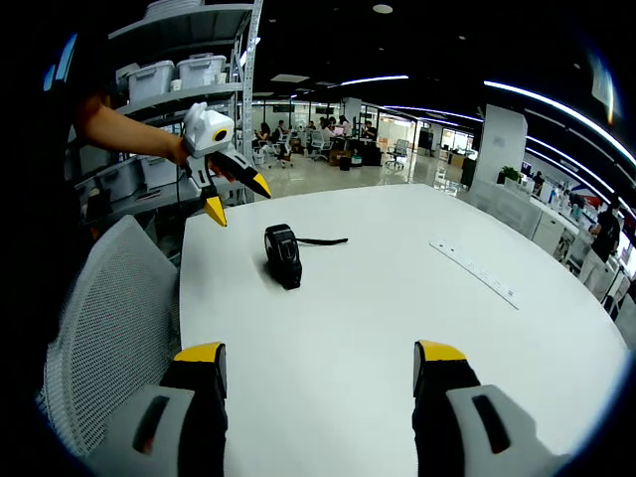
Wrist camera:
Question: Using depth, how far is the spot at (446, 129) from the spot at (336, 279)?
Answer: around 662.0cm

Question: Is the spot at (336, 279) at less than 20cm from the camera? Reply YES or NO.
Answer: NO

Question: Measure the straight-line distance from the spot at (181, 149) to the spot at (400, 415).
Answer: around 49.6cm

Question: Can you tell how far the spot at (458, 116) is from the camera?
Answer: around 410.4cm

